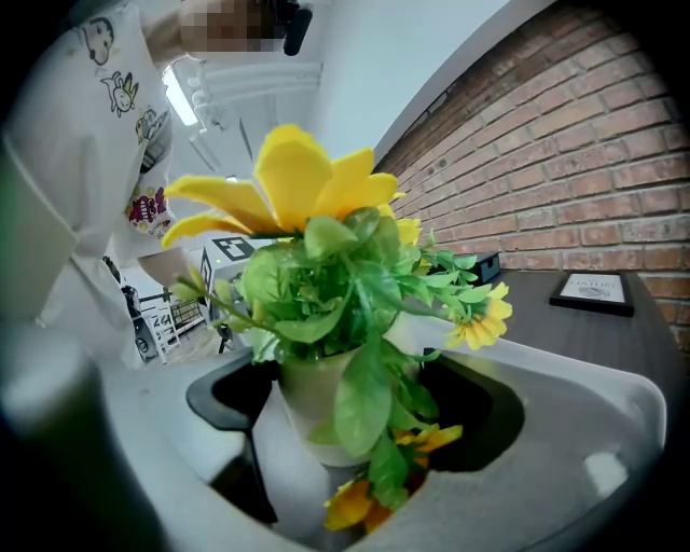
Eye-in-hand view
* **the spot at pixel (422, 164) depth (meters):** 0.625
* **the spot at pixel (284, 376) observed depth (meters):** 0.086
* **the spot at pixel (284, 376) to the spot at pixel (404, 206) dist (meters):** 0.923
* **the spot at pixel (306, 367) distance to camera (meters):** 0.080
